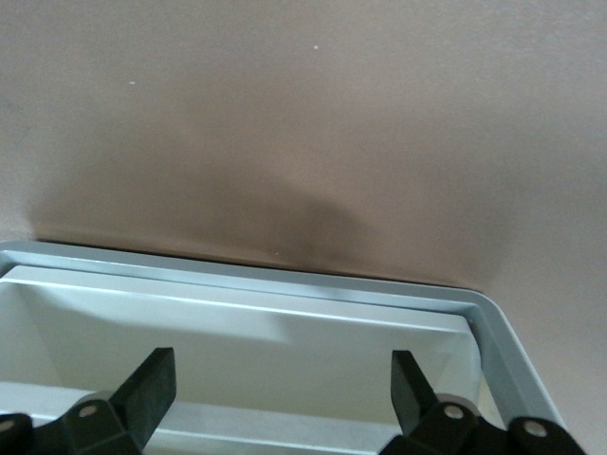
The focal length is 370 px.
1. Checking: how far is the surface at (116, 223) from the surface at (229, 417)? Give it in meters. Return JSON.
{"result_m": 0.122}
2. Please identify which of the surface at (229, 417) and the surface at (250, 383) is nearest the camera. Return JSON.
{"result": "surface at (229, 417)"}
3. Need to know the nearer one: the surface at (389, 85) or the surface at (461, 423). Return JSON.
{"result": "surface at (461, 423)"}
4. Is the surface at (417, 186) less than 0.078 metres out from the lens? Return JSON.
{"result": false}
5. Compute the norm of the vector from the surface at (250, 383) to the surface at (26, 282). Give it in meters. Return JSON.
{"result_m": 0.136}
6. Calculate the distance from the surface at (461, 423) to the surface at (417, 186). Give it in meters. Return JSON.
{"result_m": 0.104}
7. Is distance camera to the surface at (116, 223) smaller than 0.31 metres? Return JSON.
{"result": true}
